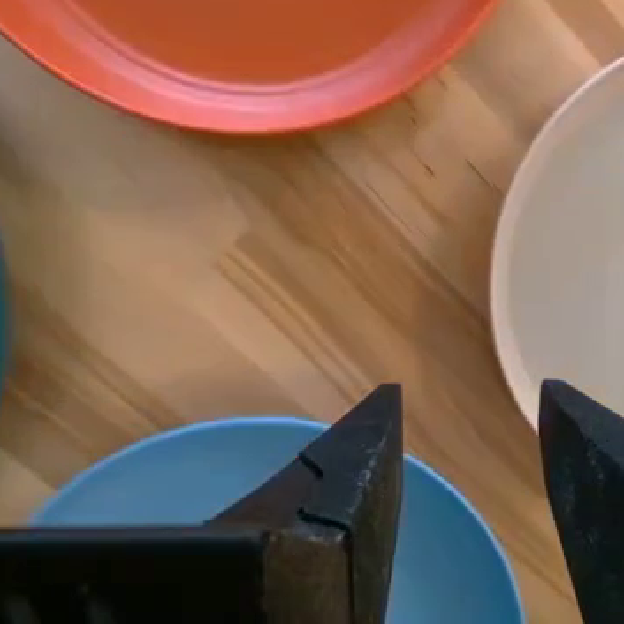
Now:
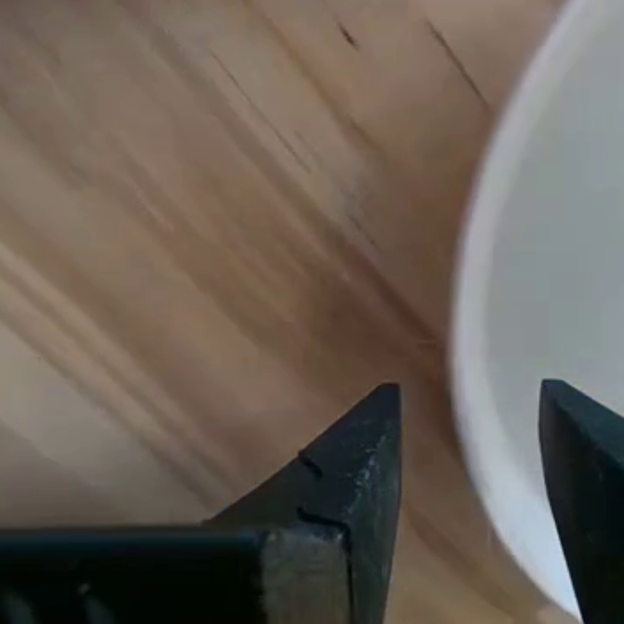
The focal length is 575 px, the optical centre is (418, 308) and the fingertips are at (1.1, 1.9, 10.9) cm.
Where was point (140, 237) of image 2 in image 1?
[335, 273]
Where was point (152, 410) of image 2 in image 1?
[336, 361]
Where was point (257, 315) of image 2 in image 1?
[391, 311]
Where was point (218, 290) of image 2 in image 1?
[371, 298]
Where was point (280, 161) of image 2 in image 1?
[401, 232]
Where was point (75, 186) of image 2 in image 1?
[306, 249]
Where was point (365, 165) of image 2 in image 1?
[442, 232]
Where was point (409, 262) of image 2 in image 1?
[466, 278]
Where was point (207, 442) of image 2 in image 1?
[362, 377]
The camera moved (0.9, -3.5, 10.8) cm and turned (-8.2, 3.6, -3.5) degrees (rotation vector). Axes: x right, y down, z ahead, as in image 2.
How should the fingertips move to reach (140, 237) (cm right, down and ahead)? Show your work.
Match in image 1: (335, 273)
Lens distortion: small
Without the rotation = (335, 273) rotated by (8.2, -3.6, 3.5) degrees = (301, 182)
Disparity in x = 301 - 140 = 161 px
Pixels from centre = 301 - 418 = -117 px
Depth = (focal length × move right - pixels from centre × move ahead) / disparity = (575 × 0.9 - (-117) × 10.8) / 161 = (517.5 - (-1263.6)) / 161 = 1781.1 / 161 = 11.1 cm
Right of the camera = (x - centre x) × depth / focal length = (140 - 418) × 11.1 / 575 = -5.4 cm
Down from the camera = (y - centre y) × depth / focal length = (237 - 308) × 11.1 / 575 = -1.4 cm
Offset = (right, down, depth) - fingertips = (-5.4, -1.4, 11.1) - (1.1, 1.9, 10.9) = (-6.5, -3.3, 0.2) cm
Between the fingers? no
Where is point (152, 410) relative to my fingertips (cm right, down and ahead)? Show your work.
Match in image 1: (336, 361)
Lens distortion: small
Without the rotation = (336, 361) rotated by (8.2, -3.6, 3.5) degrees = (298, 272)
Disparity in x = 298 - 152 = 146 px
Pixels from centre = 298 - 418 = -120 px
Depth = (focal length × move right - pixels from centre × move ahead) / disparity = (575 × 0.9 - (-120) × 10.8) / 146 = (517.5 - (-1296)) / 146 = 1813.5 / 146 = 12.4 cm
Right of the camera = (x - centre x) × depth / focal length = (152 - 418) × 12.4 / 575 = -5.7 cm
Down from the camera = (y - centre y) × depth / focal length = (410 - 308) × 12.4 / 575 = 2.2 cm
Offset = (right, down, depth) - fingertips = (-5.7, 2.2, 12.4) - (1.1, 1.9, 10.9) = (-6.8, 0.3, 1.5) cm
Between the fingers? no
